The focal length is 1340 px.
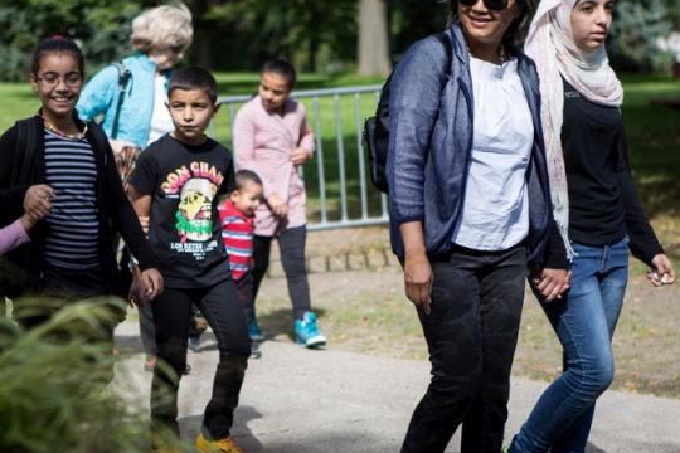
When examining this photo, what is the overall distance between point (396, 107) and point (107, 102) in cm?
376

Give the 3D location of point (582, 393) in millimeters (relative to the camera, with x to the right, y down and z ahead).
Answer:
(864, 595, 4787)

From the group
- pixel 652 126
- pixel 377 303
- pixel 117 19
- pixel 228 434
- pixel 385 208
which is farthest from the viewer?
pixel 117 19

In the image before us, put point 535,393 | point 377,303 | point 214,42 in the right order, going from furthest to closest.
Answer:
1. point 214,42
2. point 377,303
3. point 535,393

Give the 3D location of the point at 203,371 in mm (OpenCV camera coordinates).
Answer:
(-779, 829, 7608)

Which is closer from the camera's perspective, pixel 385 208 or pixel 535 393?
pixel 535 393

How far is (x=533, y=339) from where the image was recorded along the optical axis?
8.59 m

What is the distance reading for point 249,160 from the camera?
8.62 m

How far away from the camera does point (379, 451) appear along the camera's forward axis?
596 centimetres

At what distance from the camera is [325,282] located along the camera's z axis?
11.1 meters

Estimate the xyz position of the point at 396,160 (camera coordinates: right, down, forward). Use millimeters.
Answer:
(177, -208, 4258)

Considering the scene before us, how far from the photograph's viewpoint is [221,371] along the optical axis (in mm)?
5627

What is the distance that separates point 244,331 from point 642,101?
3025 cm

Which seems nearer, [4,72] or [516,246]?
[516,246]

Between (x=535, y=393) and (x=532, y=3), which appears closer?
(x=532, y=3)

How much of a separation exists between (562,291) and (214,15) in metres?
56.9

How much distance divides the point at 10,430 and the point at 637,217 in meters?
3.15

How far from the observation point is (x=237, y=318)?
5608 millimetres

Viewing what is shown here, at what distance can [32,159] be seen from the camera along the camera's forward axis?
4.99 meters

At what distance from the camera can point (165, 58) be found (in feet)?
25.0

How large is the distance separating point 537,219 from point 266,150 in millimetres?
4306

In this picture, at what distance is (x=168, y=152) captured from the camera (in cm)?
564

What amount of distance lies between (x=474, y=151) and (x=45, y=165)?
1.69 m
